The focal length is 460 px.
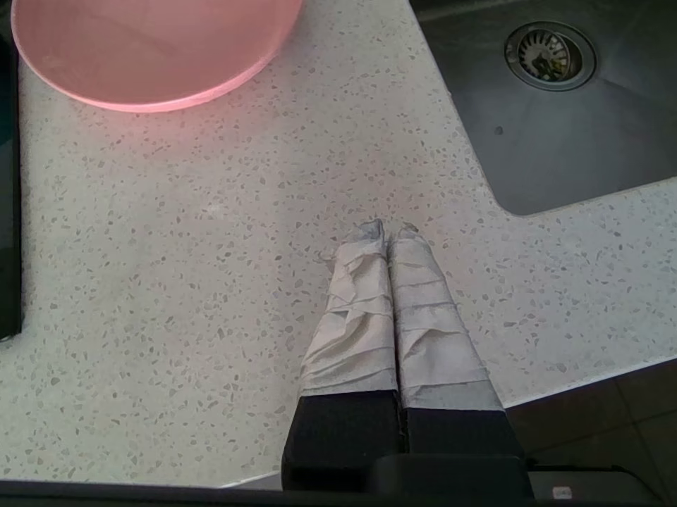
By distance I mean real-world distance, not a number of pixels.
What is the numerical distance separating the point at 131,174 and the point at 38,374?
0.126m

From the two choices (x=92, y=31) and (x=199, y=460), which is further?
(x=92, y=31)

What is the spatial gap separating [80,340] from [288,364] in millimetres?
114

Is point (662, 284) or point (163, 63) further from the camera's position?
point (163, 63)

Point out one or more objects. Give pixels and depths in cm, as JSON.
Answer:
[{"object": "plate", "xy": [151, 48], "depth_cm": 34.5}]

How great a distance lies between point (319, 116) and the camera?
1.004ft

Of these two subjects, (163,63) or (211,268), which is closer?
(211,268)

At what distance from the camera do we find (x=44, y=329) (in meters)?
0.250

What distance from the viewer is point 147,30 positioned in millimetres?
356

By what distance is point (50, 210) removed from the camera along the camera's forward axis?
27.6 centimetres

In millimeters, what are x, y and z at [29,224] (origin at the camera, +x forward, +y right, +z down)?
(273, -185, -17)

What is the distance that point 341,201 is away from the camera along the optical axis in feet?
0.920

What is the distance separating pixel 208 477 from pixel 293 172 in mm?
177

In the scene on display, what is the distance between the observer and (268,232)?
10.72 inches

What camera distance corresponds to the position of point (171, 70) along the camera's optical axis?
333 millimetres

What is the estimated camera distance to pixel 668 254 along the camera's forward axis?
0.883ft

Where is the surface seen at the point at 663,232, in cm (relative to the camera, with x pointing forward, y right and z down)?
(27.4, 19.4, -1.3)

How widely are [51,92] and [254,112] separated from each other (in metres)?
0.143
